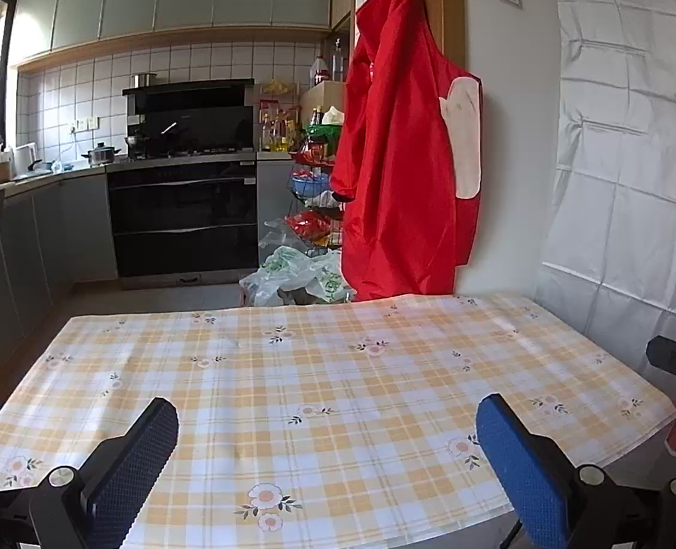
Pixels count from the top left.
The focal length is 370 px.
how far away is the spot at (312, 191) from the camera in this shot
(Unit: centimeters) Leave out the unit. 160.9
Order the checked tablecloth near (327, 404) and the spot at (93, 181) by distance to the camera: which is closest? checked tablecloth near (327, 404)
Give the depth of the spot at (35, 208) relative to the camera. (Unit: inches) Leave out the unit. 56.1
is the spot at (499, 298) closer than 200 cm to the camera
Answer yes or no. yes
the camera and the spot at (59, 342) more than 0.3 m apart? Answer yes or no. yes
